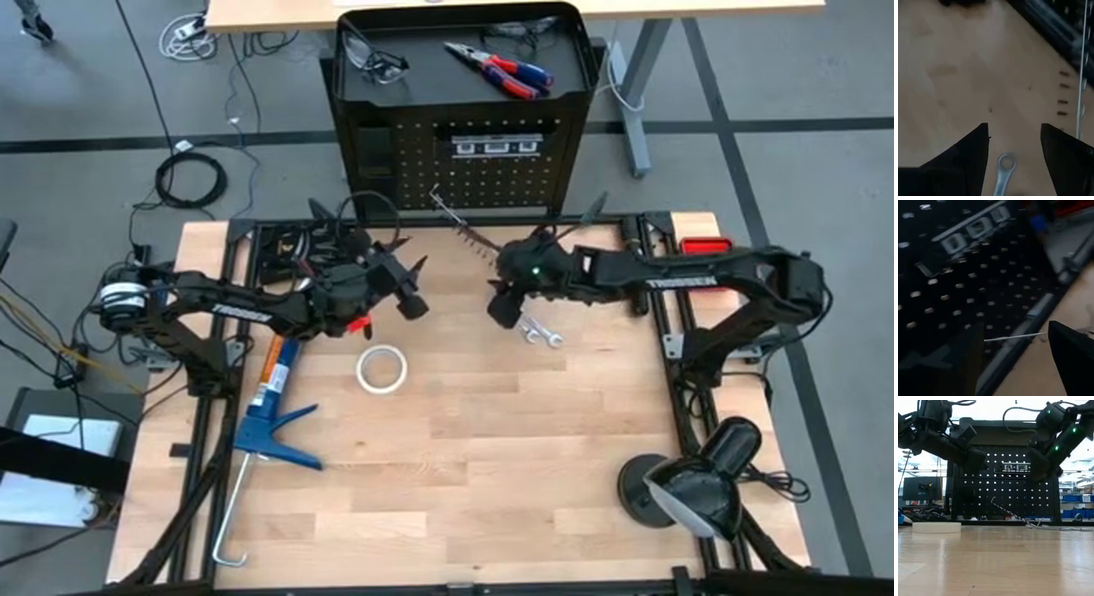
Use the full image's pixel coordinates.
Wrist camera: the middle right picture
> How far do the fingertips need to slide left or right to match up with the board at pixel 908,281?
14.6 centimetres left
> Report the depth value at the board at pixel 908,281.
about 25.3 centimetres
